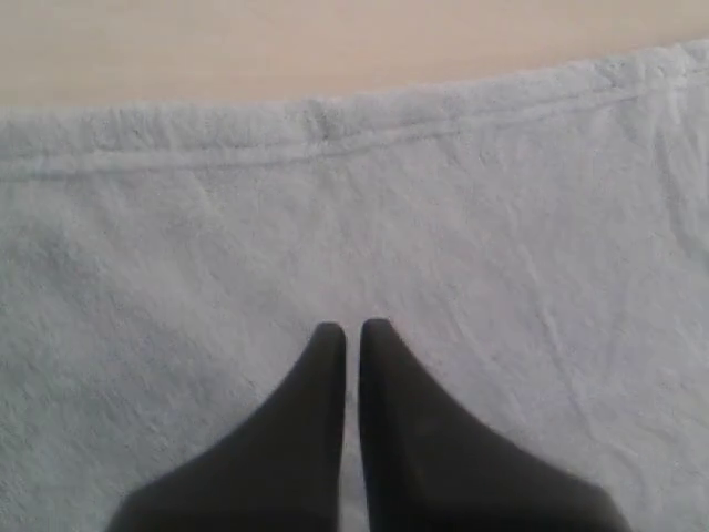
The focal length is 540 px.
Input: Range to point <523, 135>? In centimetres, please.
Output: 26.3 cm.
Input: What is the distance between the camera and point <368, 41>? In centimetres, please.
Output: 25.3 cm.
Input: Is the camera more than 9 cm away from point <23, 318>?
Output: Yes.
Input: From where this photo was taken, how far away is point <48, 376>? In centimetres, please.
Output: 18.4 cm.
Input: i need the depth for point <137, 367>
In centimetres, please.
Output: 19.2 cm.
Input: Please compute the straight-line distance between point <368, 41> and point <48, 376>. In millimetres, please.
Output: 188 mm.
